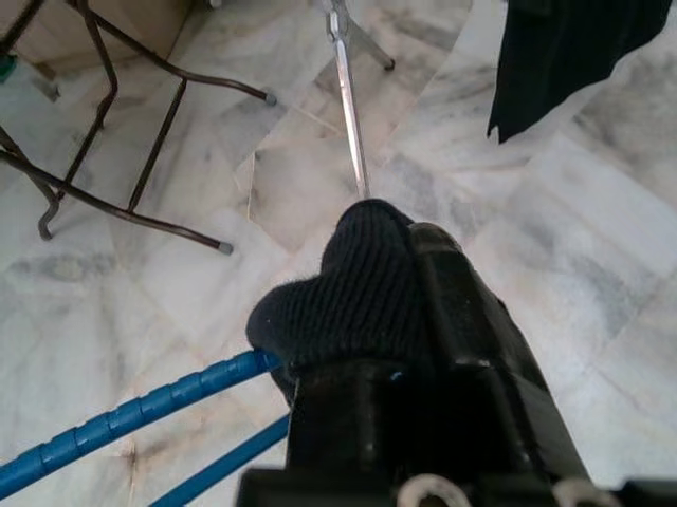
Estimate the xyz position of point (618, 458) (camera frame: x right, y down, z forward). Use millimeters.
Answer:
(396, 298, 601)

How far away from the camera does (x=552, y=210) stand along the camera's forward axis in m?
0.79

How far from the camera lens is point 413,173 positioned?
2.977ft

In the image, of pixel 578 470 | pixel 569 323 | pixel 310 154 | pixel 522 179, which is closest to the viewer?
pixel 578 470

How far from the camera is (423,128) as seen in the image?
3.133 feet

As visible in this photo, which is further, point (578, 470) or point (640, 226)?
point (640, 226)

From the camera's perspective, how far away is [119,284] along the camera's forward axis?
101.1 cm

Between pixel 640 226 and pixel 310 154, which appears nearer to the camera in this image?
pixel 640 226

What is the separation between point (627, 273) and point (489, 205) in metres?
0.26

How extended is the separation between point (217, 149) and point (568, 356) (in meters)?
0.93

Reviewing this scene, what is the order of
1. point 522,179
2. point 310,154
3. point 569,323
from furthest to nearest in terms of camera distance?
1. point 310,154
2. point 522,179
3. point 569,323

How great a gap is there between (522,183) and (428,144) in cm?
21.5

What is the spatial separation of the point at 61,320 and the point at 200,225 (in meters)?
0.40

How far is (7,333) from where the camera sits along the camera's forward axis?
1.05 metres

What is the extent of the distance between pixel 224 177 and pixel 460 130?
0.57m

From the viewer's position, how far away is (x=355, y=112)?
812 mm

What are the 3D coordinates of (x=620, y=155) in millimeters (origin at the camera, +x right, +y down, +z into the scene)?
(532, -176, 799)

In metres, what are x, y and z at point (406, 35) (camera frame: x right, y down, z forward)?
(0.180, -0.563, 1.118)

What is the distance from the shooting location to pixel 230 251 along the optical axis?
94.7 centimetres

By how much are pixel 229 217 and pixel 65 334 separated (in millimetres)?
471

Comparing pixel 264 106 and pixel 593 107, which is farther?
pixel 264 106

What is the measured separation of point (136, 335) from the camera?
927 mm

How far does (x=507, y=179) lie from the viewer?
33.14 inches
